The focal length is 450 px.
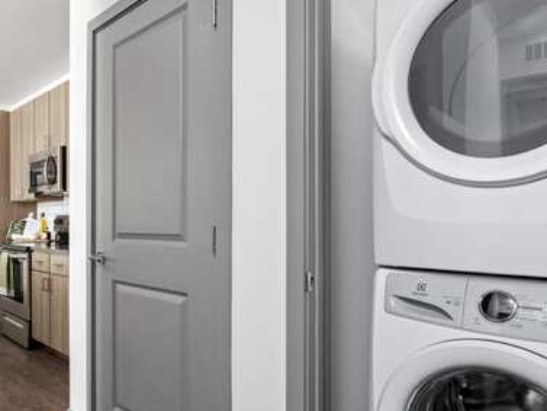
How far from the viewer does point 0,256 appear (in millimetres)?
3965

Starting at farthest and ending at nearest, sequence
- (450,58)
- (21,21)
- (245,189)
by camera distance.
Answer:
1. (21,21)
2. (245,189)
3. (450,58)

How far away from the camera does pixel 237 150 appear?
1468mm

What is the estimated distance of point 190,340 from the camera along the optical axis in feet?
5.29

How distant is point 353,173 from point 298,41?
534 mm

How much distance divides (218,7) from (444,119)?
0.86 meters

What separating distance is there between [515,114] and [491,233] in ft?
0.87

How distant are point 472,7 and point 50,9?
3042 mm

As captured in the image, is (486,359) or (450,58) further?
(450,58)

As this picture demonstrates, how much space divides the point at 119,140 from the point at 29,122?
3.02 meters

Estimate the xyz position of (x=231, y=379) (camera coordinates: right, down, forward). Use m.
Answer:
(-0.14, 0.58, 1.46)

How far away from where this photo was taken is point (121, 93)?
6.46 feet

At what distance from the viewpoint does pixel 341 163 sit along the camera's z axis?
1580 millimetres

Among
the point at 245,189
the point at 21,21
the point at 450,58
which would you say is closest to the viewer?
the point at 450,58

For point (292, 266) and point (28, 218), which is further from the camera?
point (28, 218)

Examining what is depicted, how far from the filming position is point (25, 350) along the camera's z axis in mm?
3489

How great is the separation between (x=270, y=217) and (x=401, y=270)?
0.42 metres

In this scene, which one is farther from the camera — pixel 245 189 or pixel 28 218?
pixel 28 218

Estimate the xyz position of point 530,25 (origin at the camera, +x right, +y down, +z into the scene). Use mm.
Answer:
(536, -380, 1042)

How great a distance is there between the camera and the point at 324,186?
1328 mm

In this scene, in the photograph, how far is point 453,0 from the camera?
1088 millimetres

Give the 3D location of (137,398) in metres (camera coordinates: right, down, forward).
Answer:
(-0.59, 0.83, 1.84)

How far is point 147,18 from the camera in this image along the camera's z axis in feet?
5.98
